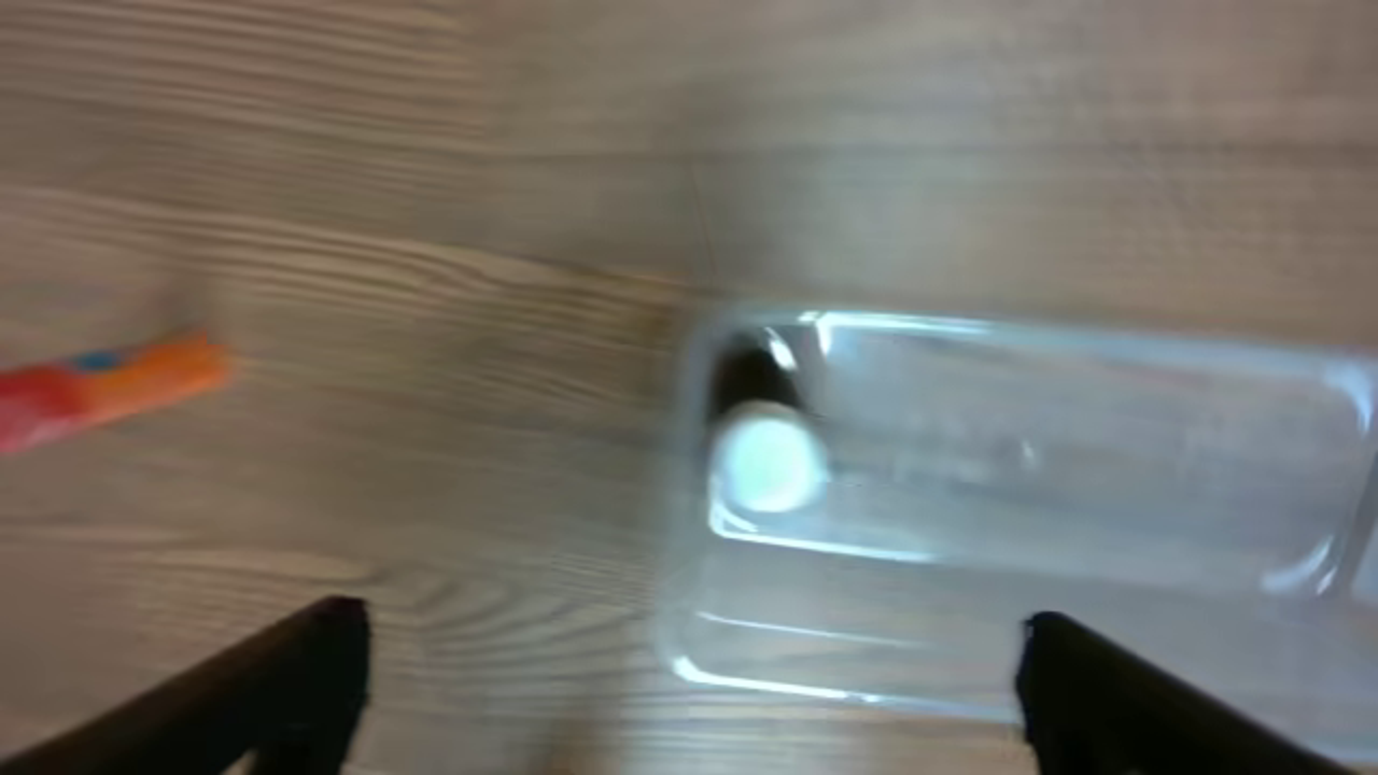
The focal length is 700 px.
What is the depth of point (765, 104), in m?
0.288
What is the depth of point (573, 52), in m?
0.287
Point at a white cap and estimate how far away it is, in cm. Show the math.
Location: (767, 448)
Edge pixels: (711, 456), (825, 456)
Apparent size = 825 − 711 = 114 px
Physical size ≈ 3.3 cm
Depth = focal length × physical size / apparent size = 700 × 3.3 / 114 = 20.3 cm
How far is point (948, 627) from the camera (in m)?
0.337
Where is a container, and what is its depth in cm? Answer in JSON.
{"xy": [1107, 476], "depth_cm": 31.6}
